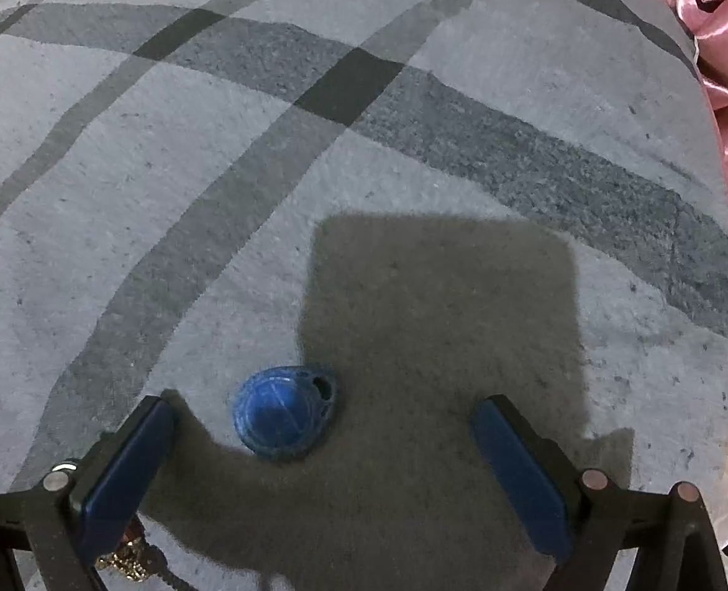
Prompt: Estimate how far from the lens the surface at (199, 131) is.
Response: 140mm

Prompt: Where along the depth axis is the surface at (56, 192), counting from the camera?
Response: 125mm

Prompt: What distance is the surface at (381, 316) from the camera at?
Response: 120mm

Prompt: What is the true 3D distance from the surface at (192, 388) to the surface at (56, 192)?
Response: 113mm

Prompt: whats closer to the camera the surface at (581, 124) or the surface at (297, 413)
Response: the surface at (297, 413)

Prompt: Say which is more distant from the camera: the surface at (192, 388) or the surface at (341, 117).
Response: the surface at (341, 117)

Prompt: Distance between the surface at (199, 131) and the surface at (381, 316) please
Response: 108mm

